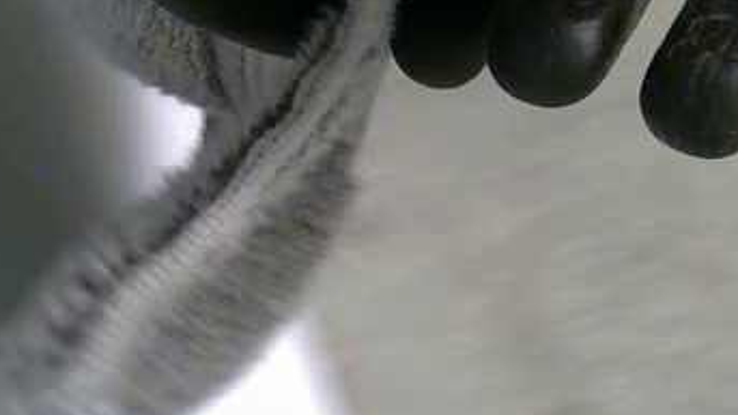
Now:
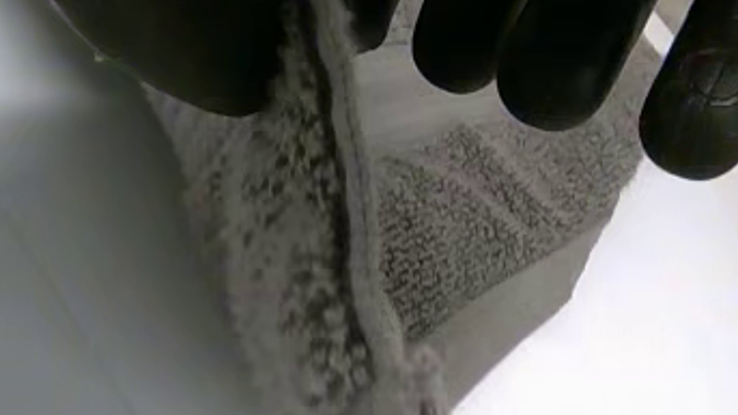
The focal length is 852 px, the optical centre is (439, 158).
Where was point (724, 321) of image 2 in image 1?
out of view
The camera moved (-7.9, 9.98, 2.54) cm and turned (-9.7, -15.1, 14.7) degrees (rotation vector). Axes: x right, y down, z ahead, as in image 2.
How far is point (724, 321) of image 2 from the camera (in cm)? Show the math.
Match in image 1: out of view, so can't triangulate
Estimated depth ≈ 34.8 cm
